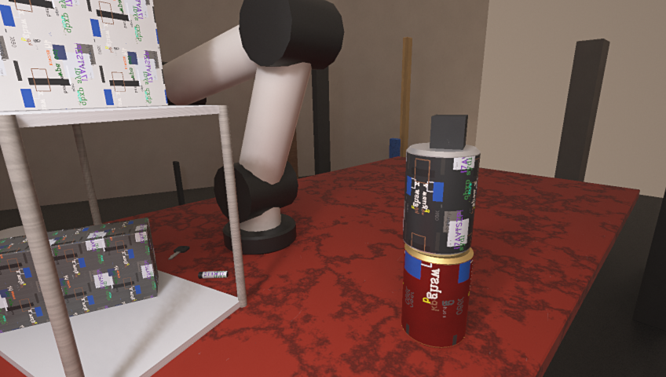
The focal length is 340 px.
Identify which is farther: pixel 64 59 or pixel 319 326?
pixel 319 326

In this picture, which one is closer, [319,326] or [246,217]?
[319,326]

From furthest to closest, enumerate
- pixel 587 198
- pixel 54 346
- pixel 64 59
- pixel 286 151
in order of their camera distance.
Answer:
pixel 587 198 → pixel 286 151 → pixel 54 346 → pixel 64 59

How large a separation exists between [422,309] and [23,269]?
0.462 meters

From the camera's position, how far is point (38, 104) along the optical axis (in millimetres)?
306

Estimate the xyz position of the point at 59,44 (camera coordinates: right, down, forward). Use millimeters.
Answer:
(-255, -134, 313)

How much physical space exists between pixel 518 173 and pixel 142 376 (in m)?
1.204

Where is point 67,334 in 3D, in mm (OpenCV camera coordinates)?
(-211, 116, 266)

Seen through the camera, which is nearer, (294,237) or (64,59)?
(64,59)

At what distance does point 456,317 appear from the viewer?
362 mm

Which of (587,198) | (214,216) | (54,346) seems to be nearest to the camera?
(54,346)

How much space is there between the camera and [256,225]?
614 millimetres

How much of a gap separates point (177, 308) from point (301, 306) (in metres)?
0.163

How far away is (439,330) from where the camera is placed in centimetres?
36.4

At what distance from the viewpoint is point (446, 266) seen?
1.125ft

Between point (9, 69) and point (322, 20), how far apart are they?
1.150 ft

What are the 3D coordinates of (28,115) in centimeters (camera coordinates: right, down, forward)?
(-21.3, -5.1, 23.4)

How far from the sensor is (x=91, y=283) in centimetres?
42.6

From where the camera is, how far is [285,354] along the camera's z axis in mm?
369

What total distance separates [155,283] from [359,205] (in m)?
0.515

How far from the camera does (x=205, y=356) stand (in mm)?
368

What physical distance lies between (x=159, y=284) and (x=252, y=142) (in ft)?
0.844

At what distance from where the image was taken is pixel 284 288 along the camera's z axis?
49.6 centimetres
